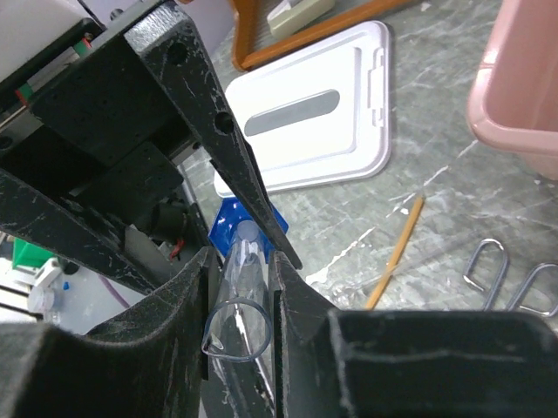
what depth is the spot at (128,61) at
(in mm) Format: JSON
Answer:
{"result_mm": 128}
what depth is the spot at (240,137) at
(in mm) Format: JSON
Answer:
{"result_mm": 156}
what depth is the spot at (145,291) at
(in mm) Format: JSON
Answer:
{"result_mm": 163}
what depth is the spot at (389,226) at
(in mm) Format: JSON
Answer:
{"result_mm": 427}
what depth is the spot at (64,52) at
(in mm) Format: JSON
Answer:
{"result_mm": 123}
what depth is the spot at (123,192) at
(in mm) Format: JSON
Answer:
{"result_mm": 177}
